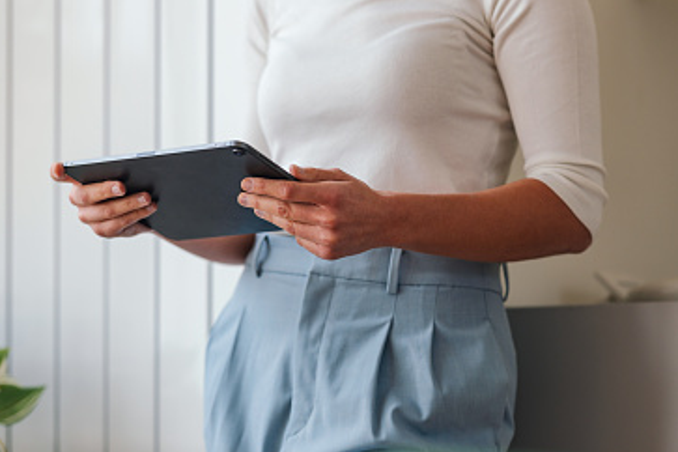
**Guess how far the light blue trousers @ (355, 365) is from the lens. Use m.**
1.96

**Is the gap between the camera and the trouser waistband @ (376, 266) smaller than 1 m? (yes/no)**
No.

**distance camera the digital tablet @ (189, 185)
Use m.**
1.81

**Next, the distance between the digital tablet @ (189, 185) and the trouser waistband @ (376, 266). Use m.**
0.26

